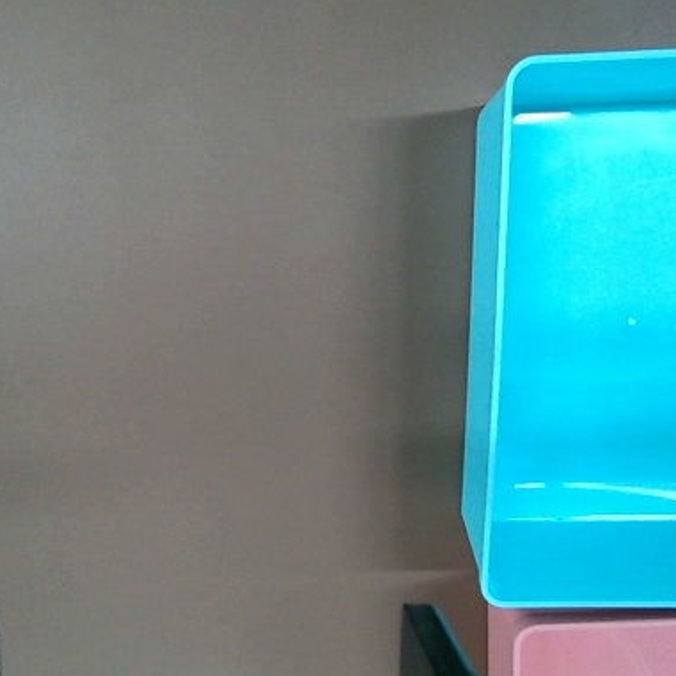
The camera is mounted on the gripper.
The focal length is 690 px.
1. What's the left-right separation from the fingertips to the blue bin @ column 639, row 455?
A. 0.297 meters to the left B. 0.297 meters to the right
B
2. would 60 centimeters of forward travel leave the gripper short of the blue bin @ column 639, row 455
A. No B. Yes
A
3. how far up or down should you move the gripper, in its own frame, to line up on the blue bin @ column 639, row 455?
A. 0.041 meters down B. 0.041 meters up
A
